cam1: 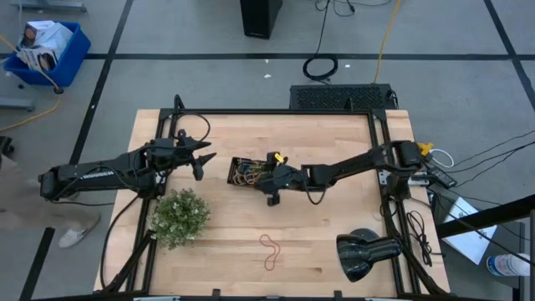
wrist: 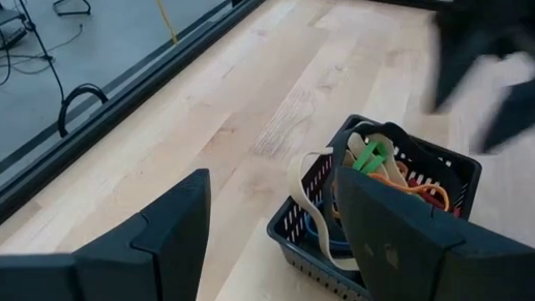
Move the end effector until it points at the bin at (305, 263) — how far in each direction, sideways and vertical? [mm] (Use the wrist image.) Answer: right 35mm, down 117mm
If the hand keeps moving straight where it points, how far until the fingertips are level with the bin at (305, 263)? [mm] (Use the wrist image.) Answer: 87mm
